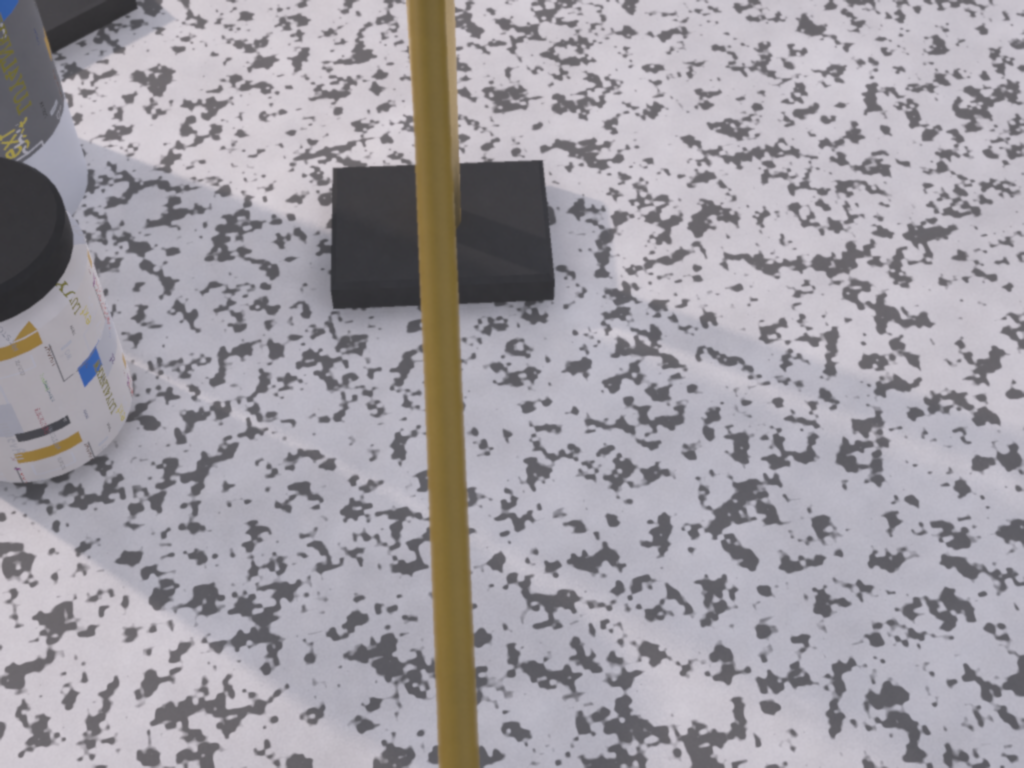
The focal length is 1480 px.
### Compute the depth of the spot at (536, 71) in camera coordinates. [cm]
roughly 62.8 centimetres

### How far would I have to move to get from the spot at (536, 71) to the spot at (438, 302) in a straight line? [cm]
roughly 40.0 centimetres

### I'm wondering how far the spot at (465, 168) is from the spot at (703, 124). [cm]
roughly 10.6 centimetres

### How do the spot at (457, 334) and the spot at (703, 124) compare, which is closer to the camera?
the spot at (457, 334)

